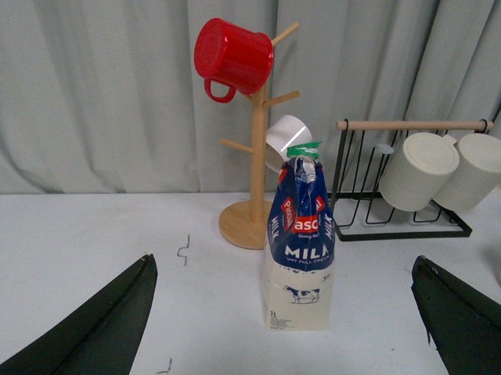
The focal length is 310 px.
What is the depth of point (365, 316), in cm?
38.1
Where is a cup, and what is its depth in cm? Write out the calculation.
Position in the image: (233, 56)
Edge pixels: (194, 51), (268, 77)
Size in pixels = sqrt((268 - 194)^2 + (77 - 51)^2) = 78 px
True size ≈ 9.2 cm
Depth = focal length * true size / size in pixels = 310 * 9.2 / 78 = 36.6 cm
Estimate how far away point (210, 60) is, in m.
0.346
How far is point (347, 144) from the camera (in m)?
0.530
